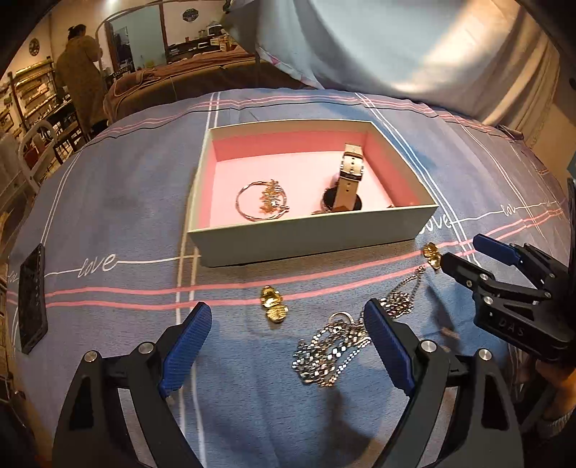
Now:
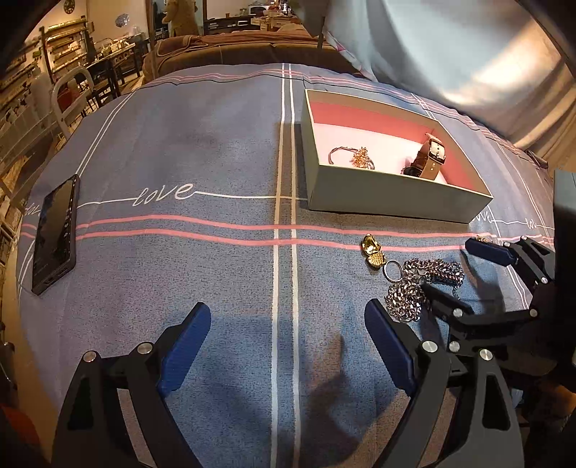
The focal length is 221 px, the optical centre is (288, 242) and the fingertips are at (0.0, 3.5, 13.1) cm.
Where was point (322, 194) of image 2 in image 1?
[209, 255]
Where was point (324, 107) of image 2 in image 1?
[238, 140]
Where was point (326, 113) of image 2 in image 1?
[241, 146]
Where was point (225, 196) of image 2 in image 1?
[140, 262]
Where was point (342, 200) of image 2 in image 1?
[234, 255]
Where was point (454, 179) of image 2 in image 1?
[394, 187]
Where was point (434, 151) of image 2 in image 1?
[347, 169]
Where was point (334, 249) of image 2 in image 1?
[231, 307]
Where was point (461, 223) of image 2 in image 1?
[404, 241]
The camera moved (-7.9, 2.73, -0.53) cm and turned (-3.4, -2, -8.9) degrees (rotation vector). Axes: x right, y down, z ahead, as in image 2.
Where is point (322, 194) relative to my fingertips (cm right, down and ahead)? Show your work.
Match in image 1: (209, 255)
Lens distortion: small
Without the rotation = (209, 255) rotated by (3.4, 2, 8.9) degrees = (218, 230)
Shift in x = 218 − 322 = -104 px
Pixels from centre = 218 − 288 = -70 px
Depth = (focal length × move right − pixels from centre × move ahead) ÷ shift = (221 × (-7.9) − (-70) × (-0.53)) ÷ (-104) = (-1745.9 − 37.1) ÷ (-104) = -1783 ÷ (-104) = 17.1 cm
Right of the camera = (x − centre x) × depth ÷ focal length = (322 − 288) × 17.1 ÷ 221 = 2.6 cm
Down from the camera = (y − centre y) × depth ÷ focal length = (194 − 242) × 17.1 ÷ 221 = -3.7 cm
Offset = (right, down, depth) − fingertips = (2.6, -3.7, 17.1) − (0.0, 3.5, 13.1) = (2.6, -7.2, 4.0) cm
Is that point where the fingertips would close? no
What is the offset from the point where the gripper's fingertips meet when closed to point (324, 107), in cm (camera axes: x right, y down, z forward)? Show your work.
Match in image 1: (238, 140)
Lens distortion: too large to triangulate
Depth ≈ 23.2 cm
Right of the camera ≈ 4.5 cm
Down from the camera ≈ -16.6 cm
Offset = (right, down, depth) − fingertips = (4.5, -16.6, 23.2) − (0.0, 3.5, 13.1) = (4.5, -20.1, 10.1) cm
Is that point where the fingertips would close? no
